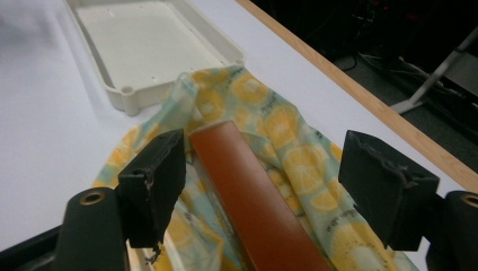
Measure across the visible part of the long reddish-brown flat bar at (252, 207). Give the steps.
Actual span ~ 4.7 cm
Edge pixels: (231, 222), (277, 191)
Span in the image = sqrt((277 - 231)**2 + (222 - 191)**2) = 55 px
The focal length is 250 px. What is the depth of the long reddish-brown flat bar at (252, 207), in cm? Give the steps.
Depth = focal length * actual span / span in the image = 250 * 4.7 / 55 = 21.4 cm
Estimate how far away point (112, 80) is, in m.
0.347
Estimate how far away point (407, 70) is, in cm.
181.8
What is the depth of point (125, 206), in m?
0.066
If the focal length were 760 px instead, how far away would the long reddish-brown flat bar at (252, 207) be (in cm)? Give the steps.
Depth = focal length * actual span / span in the image = 760 * 4.7 / 55 = 64.9 cm
